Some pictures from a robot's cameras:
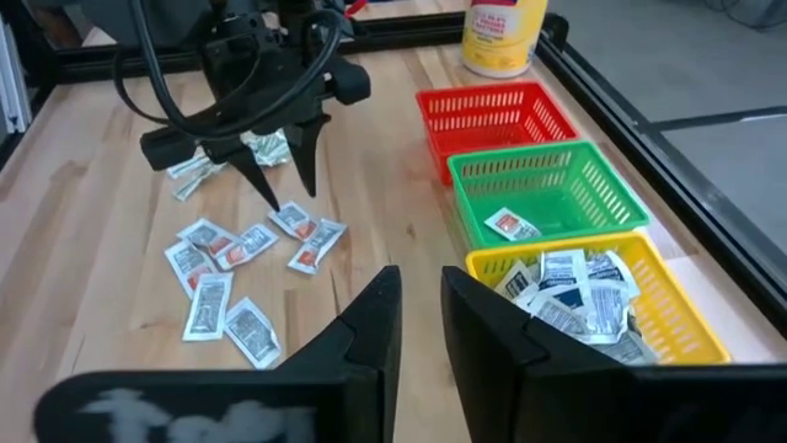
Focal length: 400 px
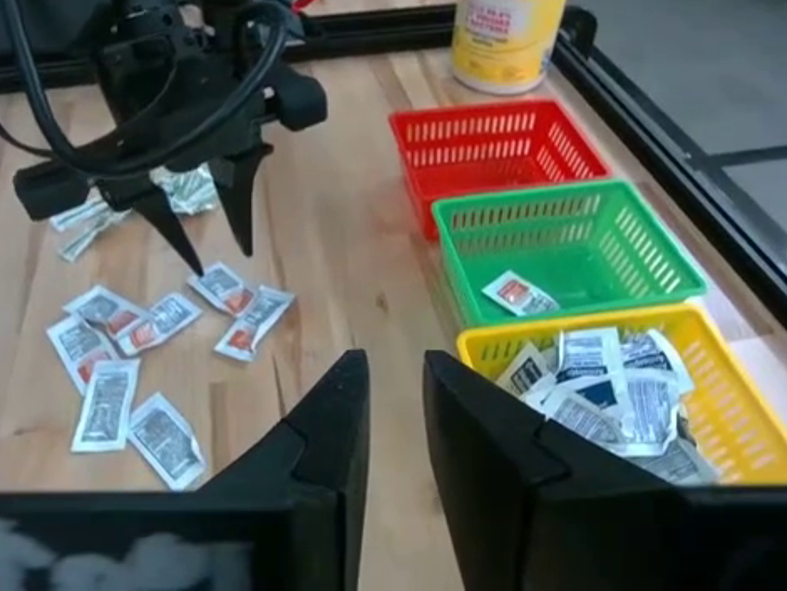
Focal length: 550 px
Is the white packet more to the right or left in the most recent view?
left
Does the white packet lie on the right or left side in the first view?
left
